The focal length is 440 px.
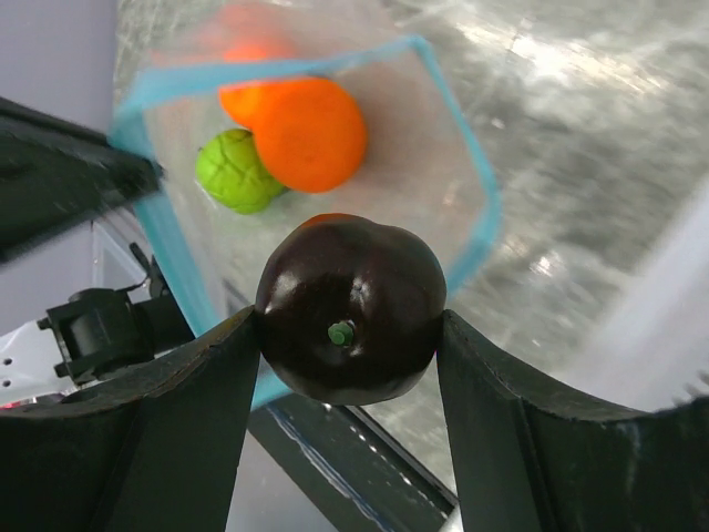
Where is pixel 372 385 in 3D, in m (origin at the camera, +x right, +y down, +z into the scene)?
(0.003, 0.035, 0.127)

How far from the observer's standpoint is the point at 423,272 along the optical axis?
5.16 inches

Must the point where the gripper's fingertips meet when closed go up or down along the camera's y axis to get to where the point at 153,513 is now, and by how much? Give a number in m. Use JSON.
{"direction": "down", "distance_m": 0.026}

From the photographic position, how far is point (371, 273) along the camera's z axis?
0.124 m

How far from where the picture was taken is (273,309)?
129 millimetres

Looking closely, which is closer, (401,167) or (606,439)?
(606,439)

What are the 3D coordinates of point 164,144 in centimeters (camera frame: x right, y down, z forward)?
(-23.2, -13.9, 50.4)

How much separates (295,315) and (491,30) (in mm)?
221

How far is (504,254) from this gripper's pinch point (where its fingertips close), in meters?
0.158

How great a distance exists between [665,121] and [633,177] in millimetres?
29

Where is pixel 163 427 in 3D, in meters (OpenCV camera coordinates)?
(-0.036, 0.029, 0.078)

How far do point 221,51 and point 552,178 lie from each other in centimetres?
33.5

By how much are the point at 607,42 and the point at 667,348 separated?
16.1cm

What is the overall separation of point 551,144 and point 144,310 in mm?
416

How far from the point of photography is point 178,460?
8.4 cm

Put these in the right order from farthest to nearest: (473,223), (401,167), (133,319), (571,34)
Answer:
(133,319), (401,167), (473,223), (571,34)

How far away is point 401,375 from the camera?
0.422 feet

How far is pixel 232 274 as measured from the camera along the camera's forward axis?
47.0cm

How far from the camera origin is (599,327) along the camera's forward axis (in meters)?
0.246

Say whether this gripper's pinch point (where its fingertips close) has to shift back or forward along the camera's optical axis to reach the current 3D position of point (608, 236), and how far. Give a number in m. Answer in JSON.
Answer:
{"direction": "forward", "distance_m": 0.086}

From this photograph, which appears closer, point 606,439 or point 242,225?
point 606,439

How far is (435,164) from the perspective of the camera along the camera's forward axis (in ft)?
0.961

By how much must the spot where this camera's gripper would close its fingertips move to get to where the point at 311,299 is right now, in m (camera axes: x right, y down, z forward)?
(-0.009, -0.008, -0.024)

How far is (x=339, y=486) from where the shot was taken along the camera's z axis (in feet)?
1.349

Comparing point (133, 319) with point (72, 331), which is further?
point (133, 319)

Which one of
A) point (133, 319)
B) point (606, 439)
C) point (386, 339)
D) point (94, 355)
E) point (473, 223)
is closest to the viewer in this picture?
point (606, 439)

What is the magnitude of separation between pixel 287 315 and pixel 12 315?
0.742 meters
